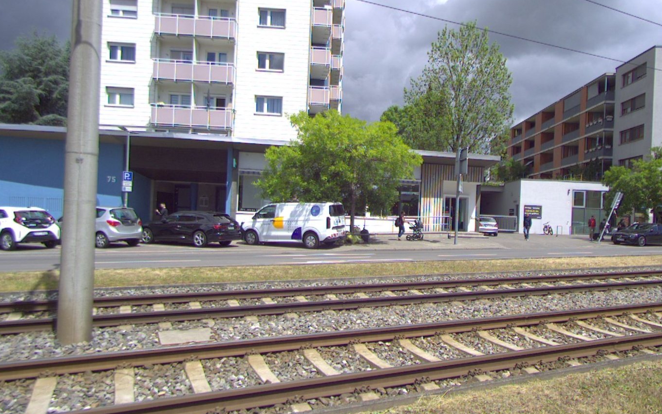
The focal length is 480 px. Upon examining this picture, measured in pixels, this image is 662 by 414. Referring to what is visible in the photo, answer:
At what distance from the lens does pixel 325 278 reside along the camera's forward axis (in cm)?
1049

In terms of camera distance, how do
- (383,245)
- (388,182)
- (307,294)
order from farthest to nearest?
1. (388,182)
2. (383,245)
3. (307,294)

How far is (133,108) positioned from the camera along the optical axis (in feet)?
103

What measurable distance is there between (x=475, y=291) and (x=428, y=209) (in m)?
20.8

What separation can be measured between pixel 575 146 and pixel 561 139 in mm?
2589

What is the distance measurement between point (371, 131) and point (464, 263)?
8461 millimetres

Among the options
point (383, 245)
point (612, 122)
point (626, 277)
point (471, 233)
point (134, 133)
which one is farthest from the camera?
point (612, 122)

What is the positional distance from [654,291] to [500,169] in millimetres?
72221

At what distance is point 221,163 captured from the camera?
93.1ft

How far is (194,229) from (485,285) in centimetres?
1339

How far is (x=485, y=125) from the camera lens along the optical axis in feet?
141

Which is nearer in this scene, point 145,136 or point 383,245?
point 383,245

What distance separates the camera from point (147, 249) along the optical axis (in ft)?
59.1

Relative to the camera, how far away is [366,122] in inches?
827

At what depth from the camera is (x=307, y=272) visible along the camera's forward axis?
11.0m

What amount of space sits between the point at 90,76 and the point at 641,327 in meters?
8.26

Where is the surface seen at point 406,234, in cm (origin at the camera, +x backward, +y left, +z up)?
(-2662, -423, -149)

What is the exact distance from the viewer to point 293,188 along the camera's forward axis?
25432 mm

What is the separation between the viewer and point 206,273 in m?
10.4

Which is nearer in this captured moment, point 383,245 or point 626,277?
point 626,277

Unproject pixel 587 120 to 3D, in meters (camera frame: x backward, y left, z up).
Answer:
(-51.40, -28.16, 9.15)

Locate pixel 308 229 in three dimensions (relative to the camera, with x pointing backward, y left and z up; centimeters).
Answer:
(-2118, 97, -97)

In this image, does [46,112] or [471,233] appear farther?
[46,112]
